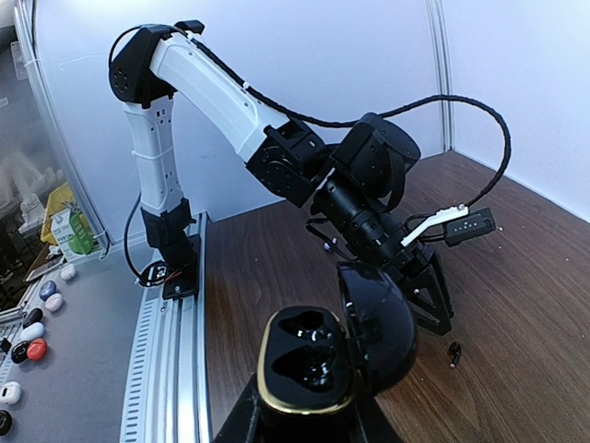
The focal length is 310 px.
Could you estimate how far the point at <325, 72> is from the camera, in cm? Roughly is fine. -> Roughly 69 cm.
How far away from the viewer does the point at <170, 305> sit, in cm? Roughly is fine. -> I'd estimate 50 cm.
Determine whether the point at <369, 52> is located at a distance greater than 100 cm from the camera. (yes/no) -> no
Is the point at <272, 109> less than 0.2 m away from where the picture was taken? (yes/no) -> no
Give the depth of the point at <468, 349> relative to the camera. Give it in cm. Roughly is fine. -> Its depth is about 31 cm.
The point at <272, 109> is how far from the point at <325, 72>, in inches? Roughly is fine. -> It comes to 17 in.
